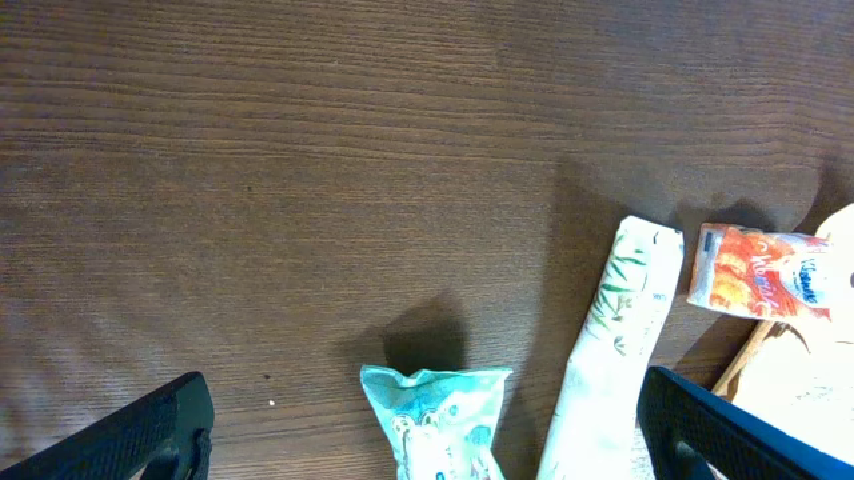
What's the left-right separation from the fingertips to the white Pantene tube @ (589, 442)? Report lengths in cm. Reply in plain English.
It comes to 9.5 centimetres right.
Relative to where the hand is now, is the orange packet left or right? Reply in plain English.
Should be right.
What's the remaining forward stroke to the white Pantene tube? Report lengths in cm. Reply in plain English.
10.4 centimetres along the approach axis.
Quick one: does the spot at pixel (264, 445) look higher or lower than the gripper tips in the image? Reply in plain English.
In the image, the spot at pixel (264, 445) appears lower than the gripper tips.
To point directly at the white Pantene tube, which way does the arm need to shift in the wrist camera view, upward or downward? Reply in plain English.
Head down to aim at the white Pantene tube.
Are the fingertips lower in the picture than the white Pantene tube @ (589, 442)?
No.
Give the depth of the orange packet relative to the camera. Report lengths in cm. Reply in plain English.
That's 25.4 centimetres.
